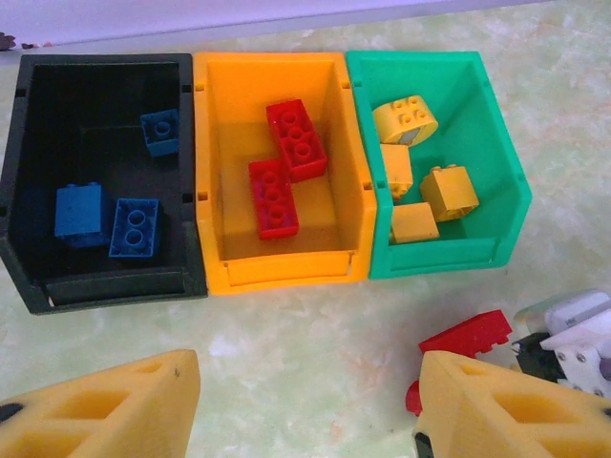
If both were moved onto an empty tray, which would take up more of its surface, the orange bin at 236,85 or the blue brick at 136,238?
the orange bin
Which of the orange bin at 236,85 or the blue lego at 83,207 would leave more free room in a box after being packed?
the blue lego
Is a left pan the correct fix for the blue brick at 136,238 being off-centre?
yes
